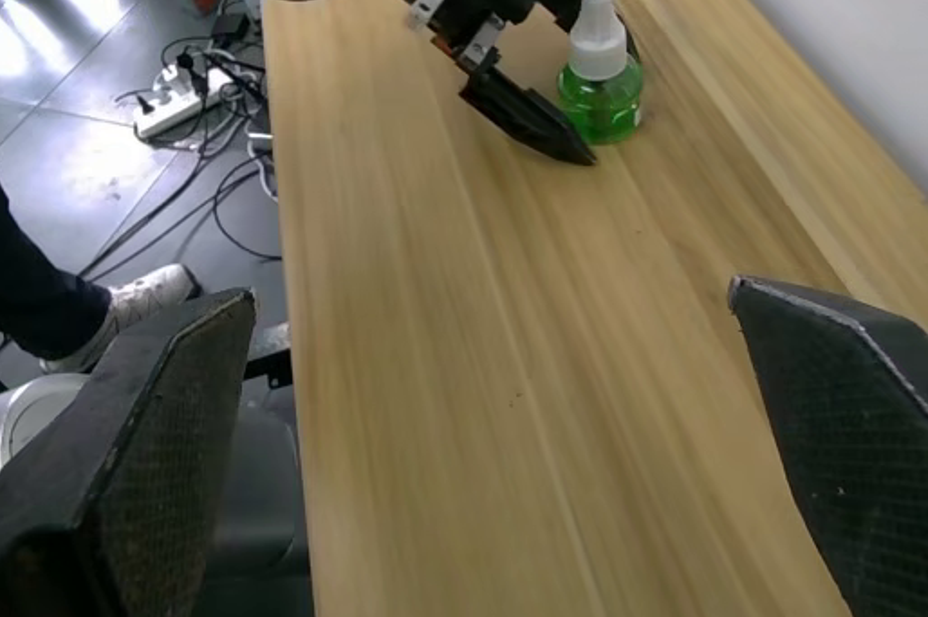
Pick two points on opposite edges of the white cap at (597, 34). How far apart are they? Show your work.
Real span ≈ 2.6 cm
Endpoints: (571, 34), (625, 34)
Span in pixels = 625 - 571 = 54 px
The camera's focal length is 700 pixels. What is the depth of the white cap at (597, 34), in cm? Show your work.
Distance from the camera = focal length * real span / span in pixels = 700 * 2.6 / 54 = 33.7 cm
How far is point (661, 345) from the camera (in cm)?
28.4
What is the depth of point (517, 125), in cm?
35.5
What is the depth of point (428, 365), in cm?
30.0
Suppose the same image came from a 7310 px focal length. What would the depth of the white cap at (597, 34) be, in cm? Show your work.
Distance from the camera = focal length * real span / span in pixels = 7310 * 2.6 / 54 = 352.0 cm
